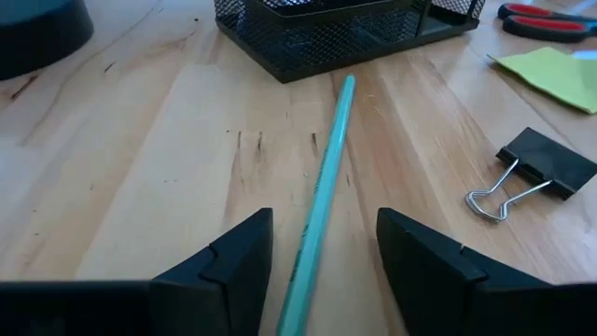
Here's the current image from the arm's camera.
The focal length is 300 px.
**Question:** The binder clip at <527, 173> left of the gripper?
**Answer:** nope

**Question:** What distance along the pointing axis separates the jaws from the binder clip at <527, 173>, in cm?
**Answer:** The binder clip at <527, 173> is 1.1 cm ahead.

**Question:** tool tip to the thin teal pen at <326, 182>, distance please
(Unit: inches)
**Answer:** My estimate: 0.6 in.

